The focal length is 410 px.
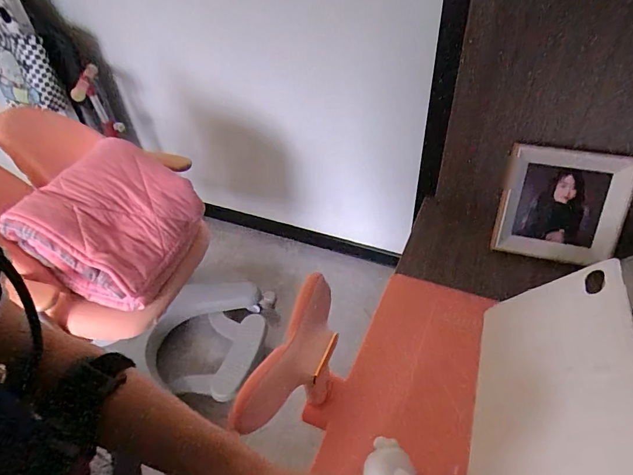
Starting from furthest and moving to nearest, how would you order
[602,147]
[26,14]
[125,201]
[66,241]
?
[26,14] → [125,201] → [66,241] → [602,147]

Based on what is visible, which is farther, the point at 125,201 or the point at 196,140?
the point at 196,140

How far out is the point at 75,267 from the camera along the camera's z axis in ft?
2.834

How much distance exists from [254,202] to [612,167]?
132.9cm

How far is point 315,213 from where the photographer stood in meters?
1.659

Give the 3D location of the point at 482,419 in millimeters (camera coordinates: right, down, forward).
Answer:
(200, 218, 482)

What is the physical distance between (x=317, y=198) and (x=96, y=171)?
83.2 centimetres

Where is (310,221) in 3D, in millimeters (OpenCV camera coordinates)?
(-26, -64, 1698)

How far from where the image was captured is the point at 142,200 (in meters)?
0.950

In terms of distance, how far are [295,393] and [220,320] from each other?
3.275ft

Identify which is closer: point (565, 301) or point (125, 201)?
point (565, 301)

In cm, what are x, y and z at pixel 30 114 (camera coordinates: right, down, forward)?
(-66.9, -28.6, 96.4)

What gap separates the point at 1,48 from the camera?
4.454 ft

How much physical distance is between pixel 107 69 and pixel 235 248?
80.7 centimetres

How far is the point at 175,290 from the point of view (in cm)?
99.6

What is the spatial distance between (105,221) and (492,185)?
808 millimetres

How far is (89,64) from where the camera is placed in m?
1.364

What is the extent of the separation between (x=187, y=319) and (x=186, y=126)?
72.2cm

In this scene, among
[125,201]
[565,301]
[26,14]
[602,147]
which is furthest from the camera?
[26,14]

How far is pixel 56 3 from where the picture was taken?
1458mm

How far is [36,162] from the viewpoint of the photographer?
96.1cm

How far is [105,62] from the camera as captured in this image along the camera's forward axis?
1.487m
